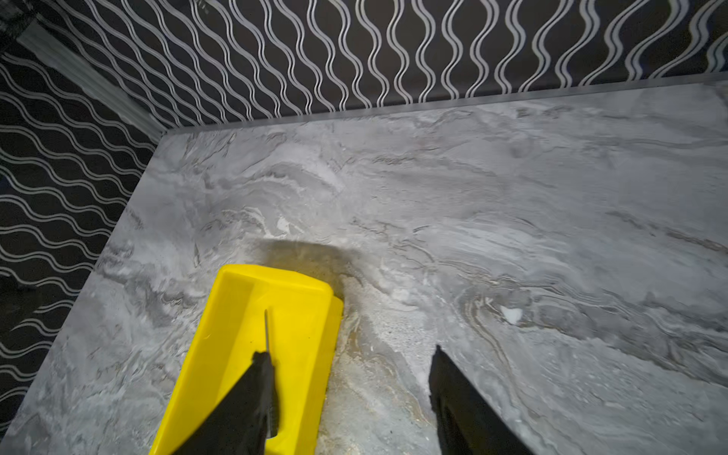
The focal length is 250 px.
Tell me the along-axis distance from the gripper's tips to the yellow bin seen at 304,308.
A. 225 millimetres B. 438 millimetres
A. 225 millimetres
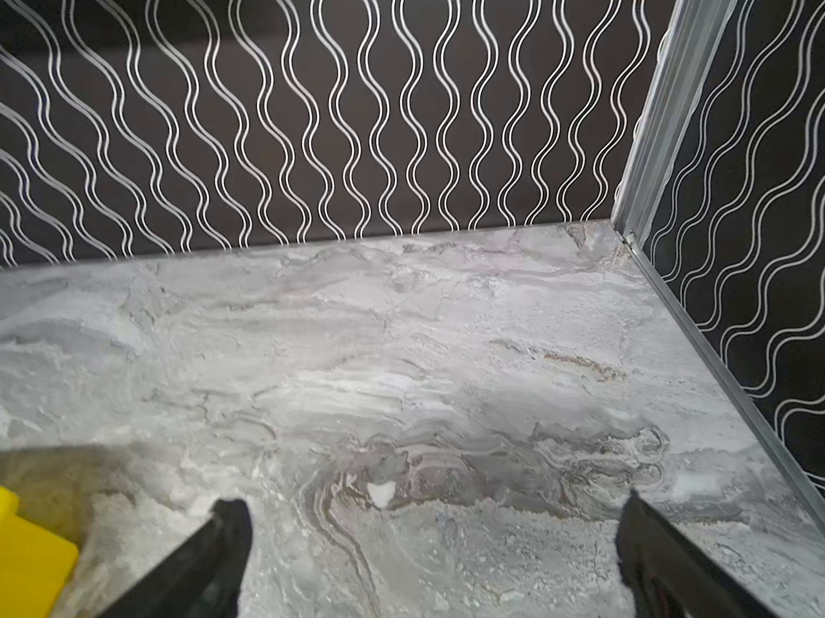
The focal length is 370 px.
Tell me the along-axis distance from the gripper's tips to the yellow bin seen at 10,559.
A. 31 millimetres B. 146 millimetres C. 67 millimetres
C. 67 millimetres
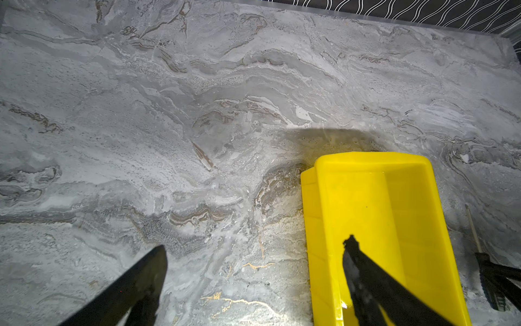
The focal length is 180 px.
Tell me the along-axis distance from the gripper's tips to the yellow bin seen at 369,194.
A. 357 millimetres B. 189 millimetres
B. 189 millimetres
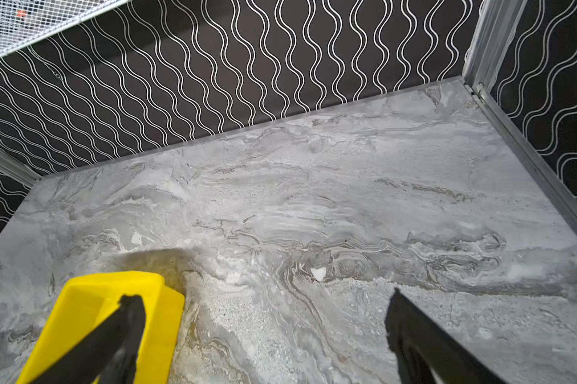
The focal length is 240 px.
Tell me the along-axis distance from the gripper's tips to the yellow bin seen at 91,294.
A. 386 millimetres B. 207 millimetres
B. 207 millimetres
